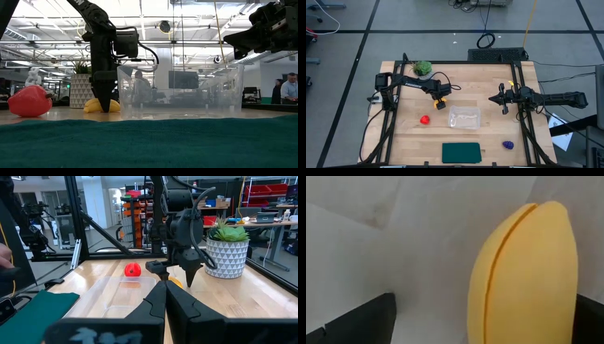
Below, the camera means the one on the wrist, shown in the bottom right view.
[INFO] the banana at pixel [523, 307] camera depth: 8 cm.
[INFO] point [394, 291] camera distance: 9 cm.
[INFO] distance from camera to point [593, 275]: 9 cm.
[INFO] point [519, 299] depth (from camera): 8 cm.
